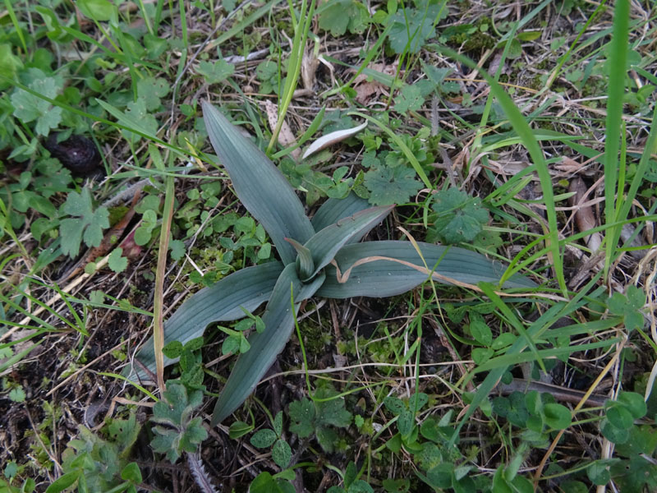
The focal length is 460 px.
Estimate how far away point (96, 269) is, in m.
0.23
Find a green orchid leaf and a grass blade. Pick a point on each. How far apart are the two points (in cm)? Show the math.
Green orchid leaf: pixel (407, 269), depth ≈ 19.7 cm
Grass blade: pixel (536, 160), depth ≈ 16.3 cm
Offset in the image plane ≈ 5.7 cm
Depth offset = 19.7 - 16.3 = 3.4 cm
Straight-line distance = √(offset in the image plane² + depth offset²) = √(5.7² + 3.4²) = 6.6 cm
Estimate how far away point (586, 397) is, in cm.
18.3
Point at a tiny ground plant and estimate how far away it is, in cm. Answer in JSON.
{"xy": [304, 263], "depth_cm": 19.3}
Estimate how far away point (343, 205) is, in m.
0.21
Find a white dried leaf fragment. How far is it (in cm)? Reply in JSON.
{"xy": [332, 139], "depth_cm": 23.3}
